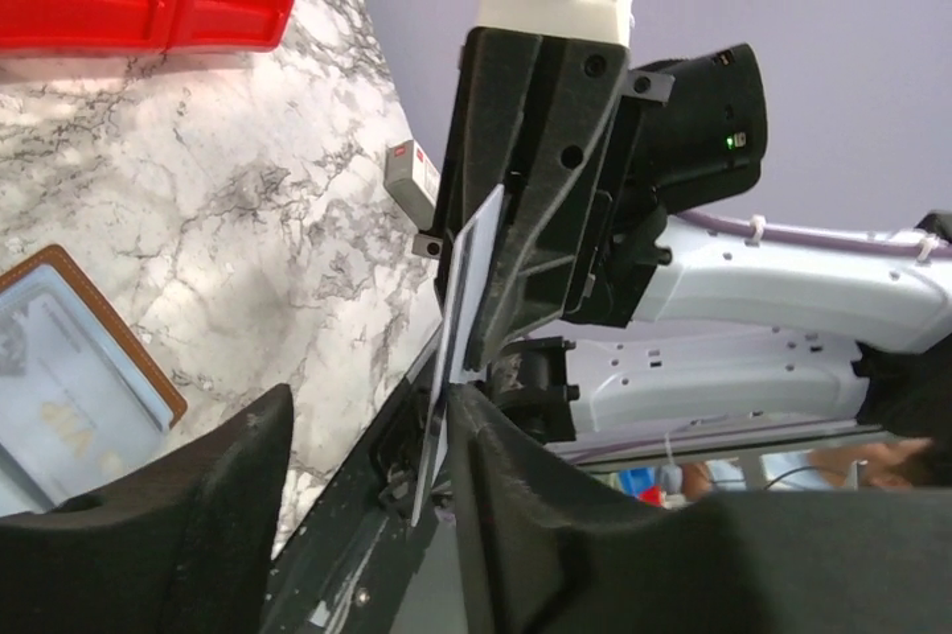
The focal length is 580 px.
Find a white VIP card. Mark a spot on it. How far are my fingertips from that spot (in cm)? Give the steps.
Where the fingertips would meet: at (368, 395), depth ≈ 14.9 cm
White VIP card: at (46, 395), depth ≈ 23.3 cm
Forward = object depth − fingertip depth = 23.3 − 14.9 = 8.4 cm
Right of the fingertips ≈ -13.6 cm
Down from the fingertips ≈ 1.1 cm
Distance = √(forward² + right² + down²) = √(8.4² + (-13.6)² + 1.1²) = 16.0 cm
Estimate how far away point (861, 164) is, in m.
0.59
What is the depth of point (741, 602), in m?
0.03
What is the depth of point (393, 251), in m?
0.58
